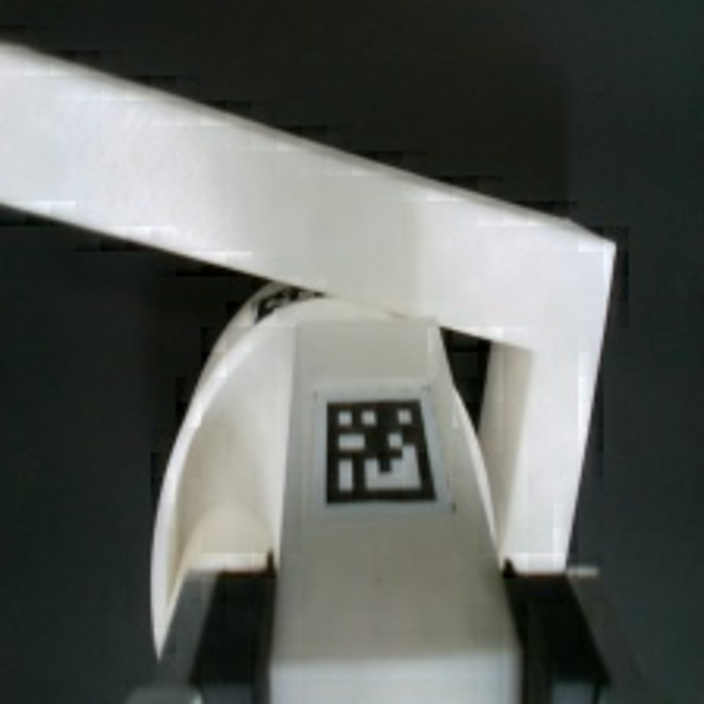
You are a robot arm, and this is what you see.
Euclidean distance the surface at x=548, y=130 to the surface at x=256, y=243	9.7 cm.
estimated depth of the surface at x=256, y=243	12.9 cm.
farther from camera (the surface at x=441, y=639 vs the surface at x=152, y=407)	The surface at x=152, y=407.
the surface at x=136, y=55 z distance from camera	14.8 cm.
camera range to the surface at x=356, y=143	15.7 cm.
the surface at x=447, y=158 range from camera	16.0 cm.
the surface at x=548, y=130 distance from lens	16.1 cm.
